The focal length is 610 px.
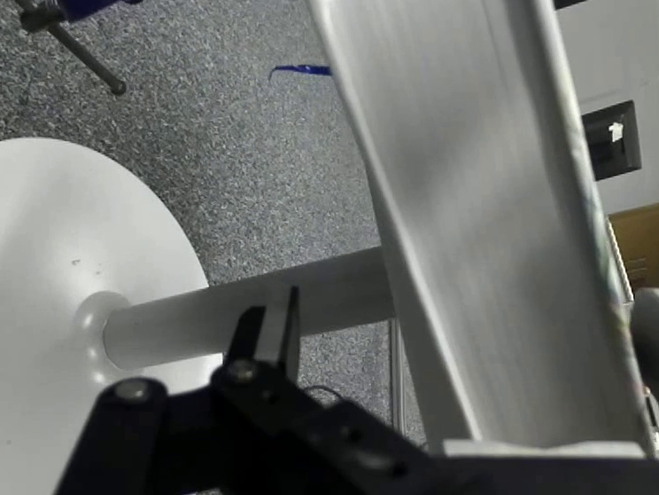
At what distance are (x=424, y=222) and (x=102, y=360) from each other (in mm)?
944

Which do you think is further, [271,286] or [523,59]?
[271,286]

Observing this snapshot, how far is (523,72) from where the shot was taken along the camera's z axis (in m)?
0.103

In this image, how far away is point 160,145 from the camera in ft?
4.273

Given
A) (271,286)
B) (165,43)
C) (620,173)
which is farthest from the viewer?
(620,173)

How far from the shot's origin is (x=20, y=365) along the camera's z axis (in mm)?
856

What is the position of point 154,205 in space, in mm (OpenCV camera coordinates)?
(-344, -84, 1202)

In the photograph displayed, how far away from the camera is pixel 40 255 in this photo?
0.927 m

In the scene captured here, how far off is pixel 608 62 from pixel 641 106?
56.8 centimetres

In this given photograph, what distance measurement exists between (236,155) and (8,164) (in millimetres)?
726

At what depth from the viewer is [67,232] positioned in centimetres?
98.7

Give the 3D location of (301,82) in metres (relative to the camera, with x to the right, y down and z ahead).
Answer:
(-0.099, -0.589, 2.157)

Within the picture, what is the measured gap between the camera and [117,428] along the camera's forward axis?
0.327 feet

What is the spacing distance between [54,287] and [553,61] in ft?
3.128

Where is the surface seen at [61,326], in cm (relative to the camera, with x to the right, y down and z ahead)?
(-40.4, 11.9, 92.8)

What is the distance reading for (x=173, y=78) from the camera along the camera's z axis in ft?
4.616

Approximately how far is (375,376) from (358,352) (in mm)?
138

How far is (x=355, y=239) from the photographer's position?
2.269 m

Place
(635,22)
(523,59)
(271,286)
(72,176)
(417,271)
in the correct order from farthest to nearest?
(635,22) > (72,176) > (271,286) > (417,271) > (523,59)

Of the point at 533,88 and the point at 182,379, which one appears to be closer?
the point at 533,88

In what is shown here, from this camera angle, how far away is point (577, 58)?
4956mm

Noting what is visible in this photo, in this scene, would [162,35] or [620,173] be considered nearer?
[162,35]
